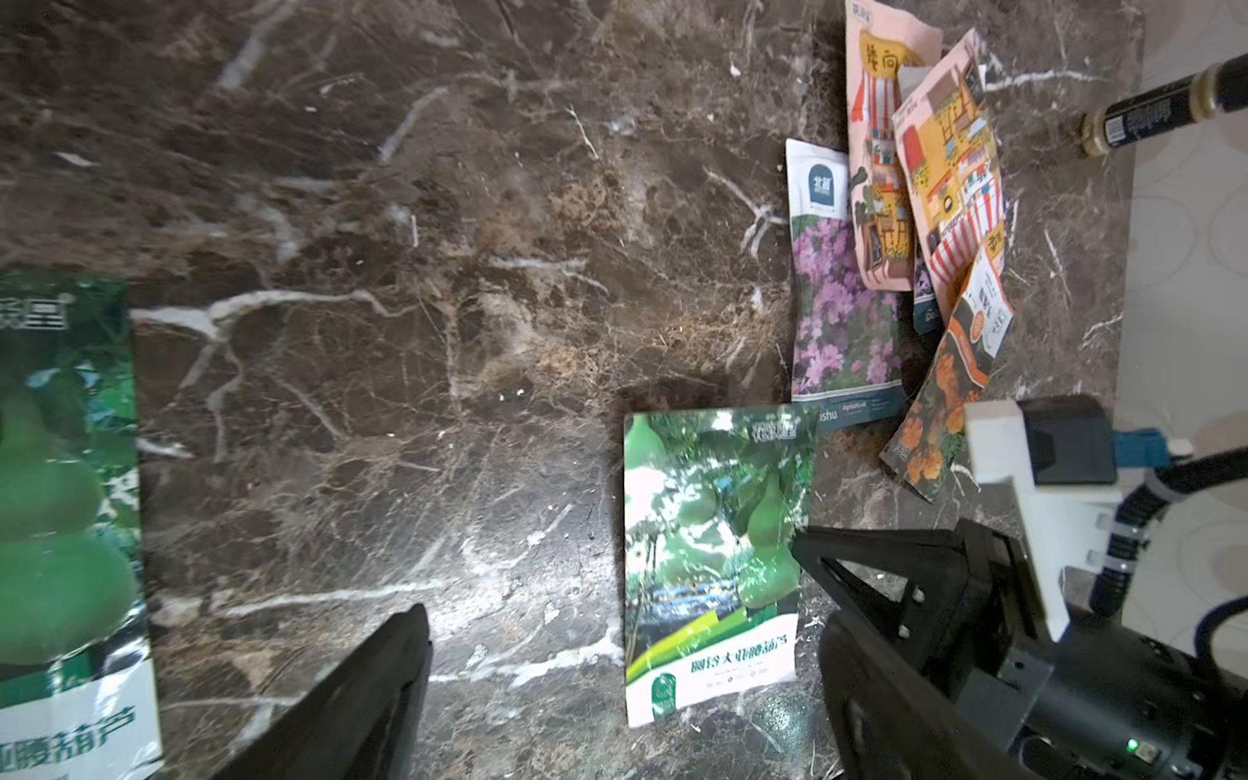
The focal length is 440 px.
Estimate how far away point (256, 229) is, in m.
0.17
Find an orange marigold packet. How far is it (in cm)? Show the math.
Pixel: (946, 379)
Edge pixels: (905, 485), (1001, 287)
Size in the image = sqrt((1001 - 905)^2 + (485 - 287)^2) = 220 px
Actual size ≈ 17.9 cm
Depth = focal length * actual size / size in the image = 440 * 17.9 / 220 = 35.8 cm
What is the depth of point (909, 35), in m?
0.30
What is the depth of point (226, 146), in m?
0.16
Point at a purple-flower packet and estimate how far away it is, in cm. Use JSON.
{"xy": [844, 318], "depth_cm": 29.2}
